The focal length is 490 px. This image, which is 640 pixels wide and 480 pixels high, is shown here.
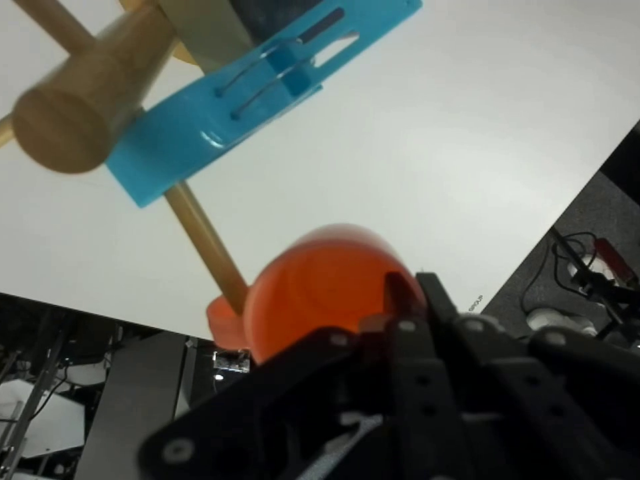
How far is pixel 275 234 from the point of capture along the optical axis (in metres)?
0.55

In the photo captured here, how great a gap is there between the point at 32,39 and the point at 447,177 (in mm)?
409

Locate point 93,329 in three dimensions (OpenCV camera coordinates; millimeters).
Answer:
(-496, 197, 1071)

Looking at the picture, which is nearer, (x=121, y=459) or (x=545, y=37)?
(x=545, y=37)

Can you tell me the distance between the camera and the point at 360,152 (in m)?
0.50

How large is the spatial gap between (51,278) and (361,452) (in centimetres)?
56.9

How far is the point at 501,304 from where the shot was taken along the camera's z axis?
5.462 ft

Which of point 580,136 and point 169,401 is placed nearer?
point 580,136

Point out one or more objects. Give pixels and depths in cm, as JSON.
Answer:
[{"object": "handle", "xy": [225, 325], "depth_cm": 17.3}, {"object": "red-orange cup", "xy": [317, 294], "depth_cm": 16.9}]

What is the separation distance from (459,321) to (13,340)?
1160 millimetres

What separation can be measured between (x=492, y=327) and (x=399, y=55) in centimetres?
37.4

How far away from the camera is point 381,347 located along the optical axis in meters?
0.13

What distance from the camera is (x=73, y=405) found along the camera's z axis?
1.31m

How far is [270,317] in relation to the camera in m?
0.16

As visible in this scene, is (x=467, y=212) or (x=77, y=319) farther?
(x=77, y=319)

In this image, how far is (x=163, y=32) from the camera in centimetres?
19.1

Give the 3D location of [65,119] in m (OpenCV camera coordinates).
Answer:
(-0.063, -0.030, 0.121)

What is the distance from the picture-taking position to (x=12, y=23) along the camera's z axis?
404mm
